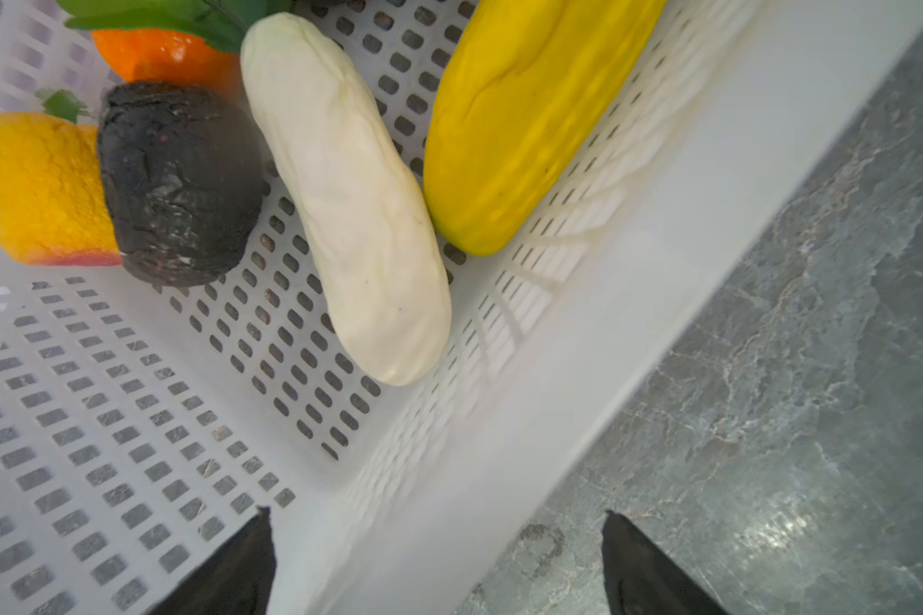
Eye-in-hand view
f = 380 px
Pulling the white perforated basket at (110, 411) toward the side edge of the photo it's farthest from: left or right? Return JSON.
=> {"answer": "right"}
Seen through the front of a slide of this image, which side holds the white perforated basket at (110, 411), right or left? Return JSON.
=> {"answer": "left"}
